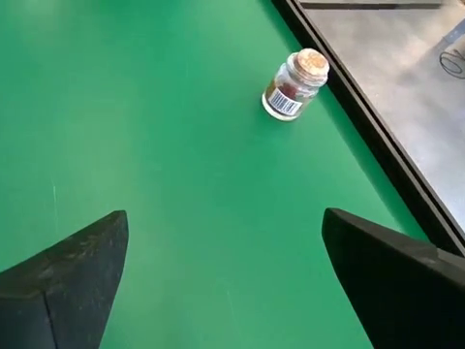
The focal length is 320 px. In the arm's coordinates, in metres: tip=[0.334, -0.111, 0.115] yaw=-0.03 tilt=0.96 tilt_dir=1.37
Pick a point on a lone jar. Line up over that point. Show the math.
Lone jar: pixel (294, 86)
Where the gripper would land: (163, 295)
Error right in the picture: about 0.096 m
Error up in the picture: about 0.166 m
Picture right, in the arm's axes = (cos(yaw), sin(yaw)) = (cos(-0.03), sin(-0.03)) = (1.000, -0.030)
Picture up, in the arm's axes = (-sin(yaw), cos(yaw)) = (0.030, 1.000)
Move = error right * picture right + error up * picture up = 0.096 * (1.000, -0.030) + 0.166 * (0.030, 1.000) = (0.101, 0.163) m
Goal = tip + move = (0.334, -0.111) + (0.101, 0.163) = (0.435, 0.052) m
Distance to move = sqrt(0.101^2 + 0.163^2) = 0.192 m
Lined up before moving (within 0.02 m)? 0.192 >= 0.02, so no
